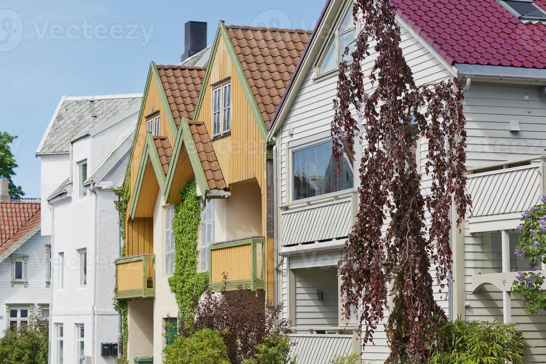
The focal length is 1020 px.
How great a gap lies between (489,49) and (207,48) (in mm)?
17661

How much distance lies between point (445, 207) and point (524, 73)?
303 inches

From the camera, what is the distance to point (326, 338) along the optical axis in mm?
22313

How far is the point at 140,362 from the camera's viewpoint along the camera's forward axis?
31510 mm

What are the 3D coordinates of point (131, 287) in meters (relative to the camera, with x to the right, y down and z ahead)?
(-4.46, 3.31, 32.21)

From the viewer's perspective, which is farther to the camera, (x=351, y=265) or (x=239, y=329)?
(x=239, y=329)

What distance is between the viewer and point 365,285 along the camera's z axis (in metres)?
12.4

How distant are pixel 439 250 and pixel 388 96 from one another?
1.94 m

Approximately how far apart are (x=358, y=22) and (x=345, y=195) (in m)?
3.74

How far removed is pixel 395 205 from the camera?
40.4 feet

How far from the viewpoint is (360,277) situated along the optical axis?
12.3 m

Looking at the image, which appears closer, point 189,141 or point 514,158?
point 514,158

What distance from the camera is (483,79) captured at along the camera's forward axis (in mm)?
18820

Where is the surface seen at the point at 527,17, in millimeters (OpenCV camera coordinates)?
(5330, -3448, 21044)

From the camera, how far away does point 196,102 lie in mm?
30185

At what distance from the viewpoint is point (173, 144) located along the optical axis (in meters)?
29.7

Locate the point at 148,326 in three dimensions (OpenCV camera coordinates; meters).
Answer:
(-4.09, 4.76, 33.59)

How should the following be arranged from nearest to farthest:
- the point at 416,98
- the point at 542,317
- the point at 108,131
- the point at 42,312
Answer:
the point at 416,98, the point at 542,317, the point at 108,131, the point at 42,312

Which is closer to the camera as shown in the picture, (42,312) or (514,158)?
(514,158)

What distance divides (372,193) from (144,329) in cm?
2252

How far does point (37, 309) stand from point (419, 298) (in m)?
41.0

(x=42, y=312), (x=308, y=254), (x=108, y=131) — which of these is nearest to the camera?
(x=308, y=254)

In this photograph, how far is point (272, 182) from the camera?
2505cm
